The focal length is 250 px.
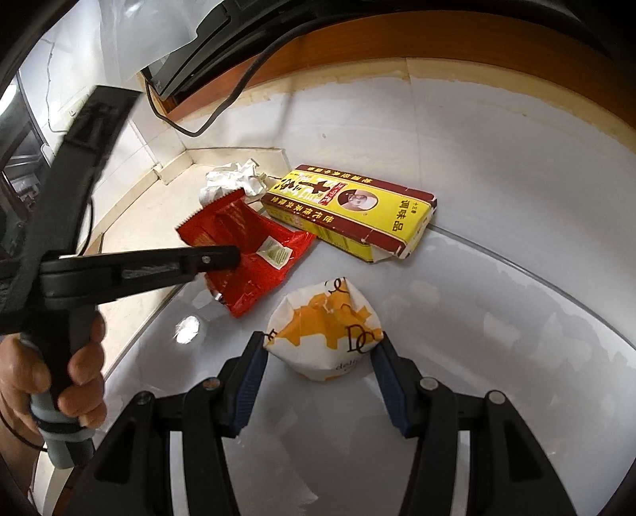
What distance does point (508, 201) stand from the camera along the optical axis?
0.332 feet

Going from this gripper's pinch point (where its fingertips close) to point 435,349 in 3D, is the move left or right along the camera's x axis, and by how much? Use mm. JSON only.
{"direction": "right", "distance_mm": 61}

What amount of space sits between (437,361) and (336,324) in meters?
0.060

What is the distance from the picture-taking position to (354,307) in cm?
11.2

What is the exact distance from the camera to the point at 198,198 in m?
0.328

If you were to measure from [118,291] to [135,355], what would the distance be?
120 mm

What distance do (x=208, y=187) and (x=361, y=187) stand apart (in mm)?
166

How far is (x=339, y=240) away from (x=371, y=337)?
7.9 cm

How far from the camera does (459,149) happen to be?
0.104 metres

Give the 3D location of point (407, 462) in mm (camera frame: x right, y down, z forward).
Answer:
(42, 90, 84)

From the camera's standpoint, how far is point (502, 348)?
0.101 m

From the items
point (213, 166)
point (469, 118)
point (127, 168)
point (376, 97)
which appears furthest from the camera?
point (127, 168)

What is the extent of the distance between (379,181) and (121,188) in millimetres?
702

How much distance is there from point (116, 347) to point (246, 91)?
0.976 feet

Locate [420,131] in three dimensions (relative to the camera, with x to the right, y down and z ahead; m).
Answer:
(0.058, -0.081, 0.114)

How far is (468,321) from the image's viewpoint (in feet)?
0.386

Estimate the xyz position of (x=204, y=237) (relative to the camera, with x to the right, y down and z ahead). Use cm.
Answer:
(-7.9, -2.5, 15.4)

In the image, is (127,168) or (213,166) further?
(127,168)

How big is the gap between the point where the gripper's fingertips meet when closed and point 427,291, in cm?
7.0

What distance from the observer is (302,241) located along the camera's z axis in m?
0.179

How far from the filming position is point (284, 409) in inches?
4.68

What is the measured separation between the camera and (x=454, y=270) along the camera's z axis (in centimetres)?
13.9

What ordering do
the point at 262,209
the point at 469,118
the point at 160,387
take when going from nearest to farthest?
the point at 469,118
the point at 160,387
the point at 262,209

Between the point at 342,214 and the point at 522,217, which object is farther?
the point at 342,214

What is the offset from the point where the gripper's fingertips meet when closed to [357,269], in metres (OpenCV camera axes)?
(0.024, -0.039, 0.034)

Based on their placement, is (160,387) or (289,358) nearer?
(289,358)

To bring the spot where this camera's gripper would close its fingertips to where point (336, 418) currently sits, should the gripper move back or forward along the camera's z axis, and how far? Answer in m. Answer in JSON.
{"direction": "back", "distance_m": 0.020}
